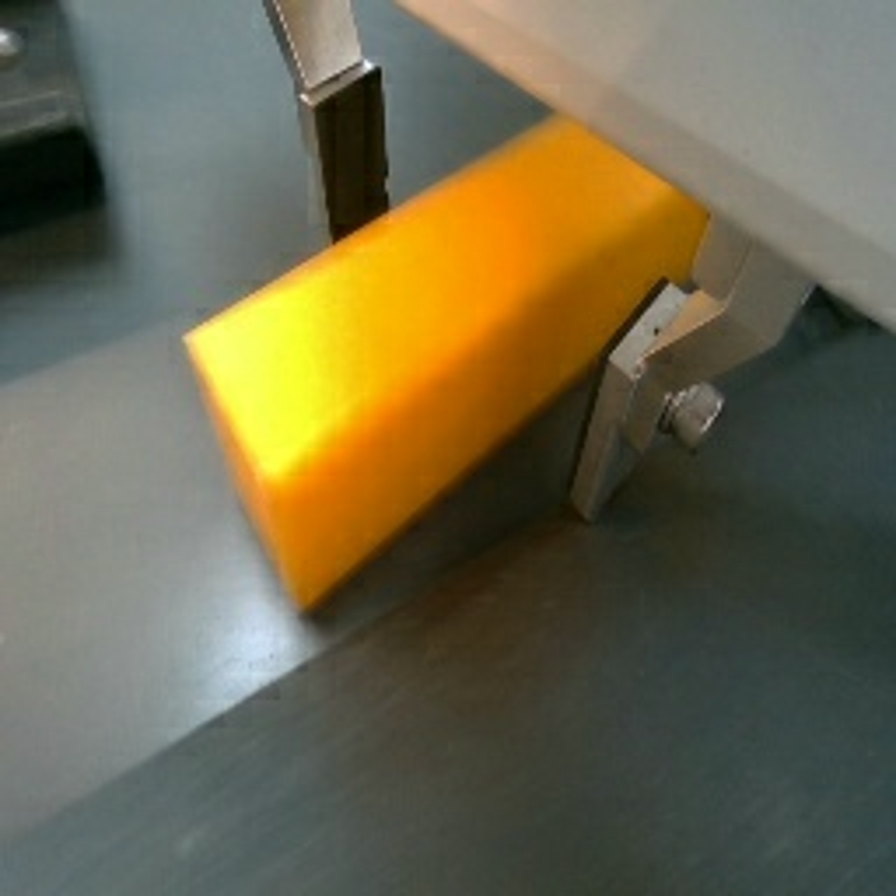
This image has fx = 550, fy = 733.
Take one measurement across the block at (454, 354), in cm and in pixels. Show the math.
Real size ≈ 5.8 cm
Opposite edges: (354, 238), (516, 426)
Size in pixels = √((516 − 354)² + (426 − 238)²) = 248 px
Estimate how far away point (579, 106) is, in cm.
7.4
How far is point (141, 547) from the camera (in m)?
0.136
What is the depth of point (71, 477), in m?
0.141
